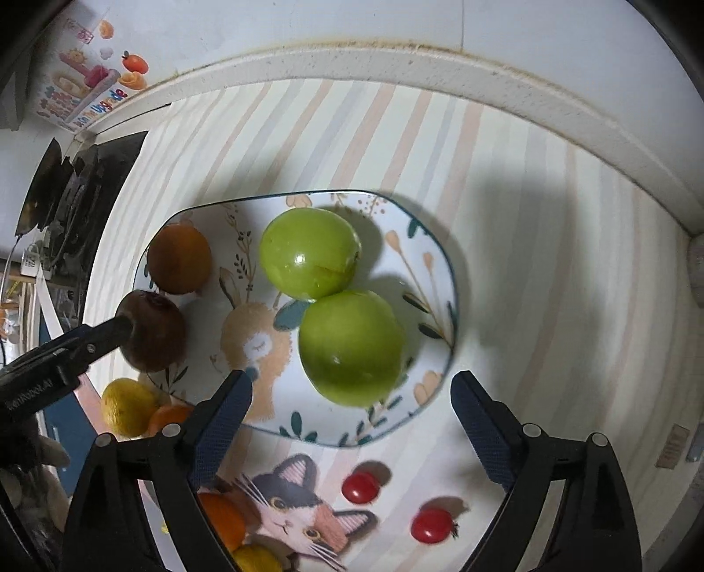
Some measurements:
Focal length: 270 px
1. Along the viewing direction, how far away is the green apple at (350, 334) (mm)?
121
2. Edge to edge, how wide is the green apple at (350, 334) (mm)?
50
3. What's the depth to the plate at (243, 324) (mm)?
191
